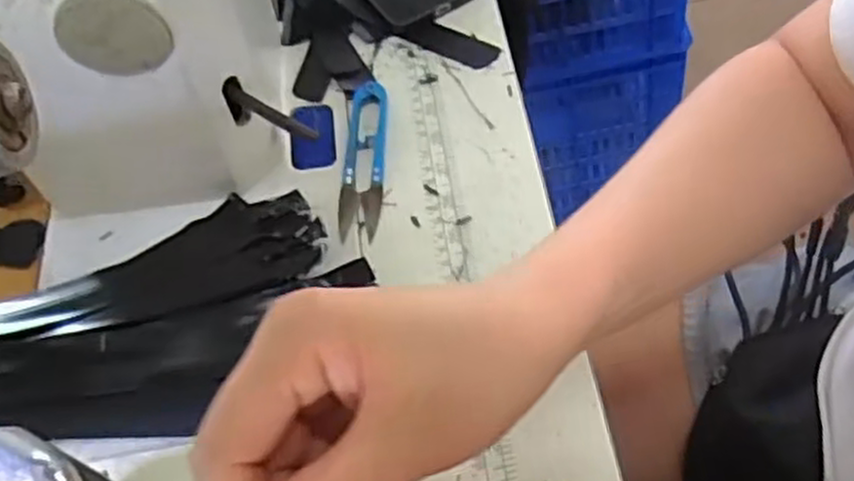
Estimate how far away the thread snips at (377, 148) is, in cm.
46.8
